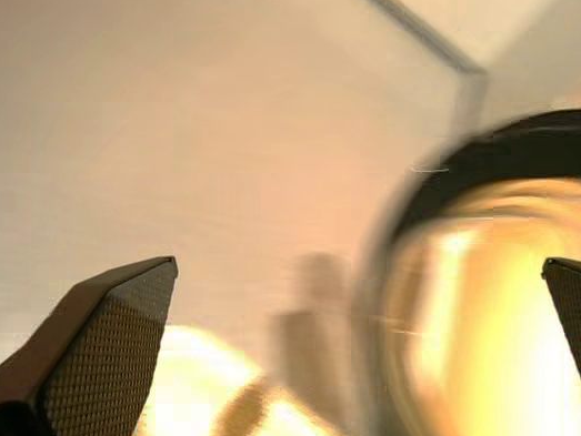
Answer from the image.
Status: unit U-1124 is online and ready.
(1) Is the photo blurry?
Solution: Yes, much of it is.
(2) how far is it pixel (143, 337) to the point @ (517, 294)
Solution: roughly 13 inches
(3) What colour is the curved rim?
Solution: Black or dark grey.
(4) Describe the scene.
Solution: A blurry close view shows a pale, pinkish-beige surface with a dark curved rim on the right. Inside the rim is a bright, yellowish area, and another bright patch lies at the bottom. Two dark, textured gripper fingers show at the left and right edges.
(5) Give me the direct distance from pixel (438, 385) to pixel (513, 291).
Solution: roughly 4 inches
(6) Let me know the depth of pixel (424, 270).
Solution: roughly 15 inches
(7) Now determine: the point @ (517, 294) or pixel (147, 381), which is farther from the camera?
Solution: the point @ (517, 294)
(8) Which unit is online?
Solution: Unit U-1124 is online.
